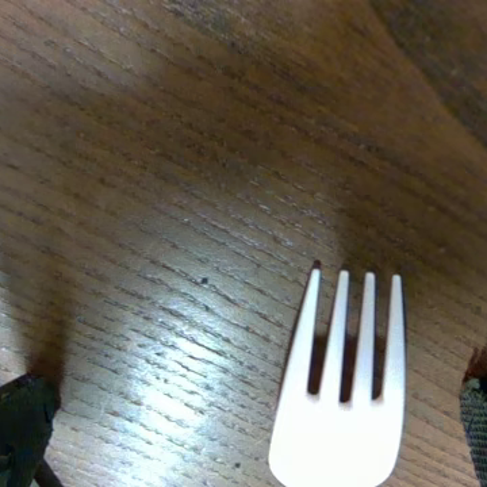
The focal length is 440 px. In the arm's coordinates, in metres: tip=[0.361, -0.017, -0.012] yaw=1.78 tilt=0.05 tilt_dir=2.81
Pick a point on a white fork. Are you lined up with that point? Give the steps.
White fork: at (334, 444)
Where the gripper would land: (248, 399)
Gap right in the image ≈ 0.018 m
Gap up in the image ≈ -0.007 m
Image right, in the arm's axes = (cos(yaw), sin(yaw)) = (cos(1.78), sin(1.78)) = (-0.208, 0.978)
Image up, in the arm's axes = (-sin(yaw), cos(yaw)) = (-0.978, -0.208)
Move = gap right * image right + gap up * image up = 0.018 * (-0.208, 0.978) + (-0.007) * (-0.978, -0.208) = (0.003, 0.019) m
New position = tip + move = (0.361, -0.017) + (0.003, 0.019) = (0.364, 0.002) m
Distance to move = sqrt(0.003^2 + 0.019^2) = 0.019 m
Lined up (within 0.02 m)? 0.019 < 0.02, so yes
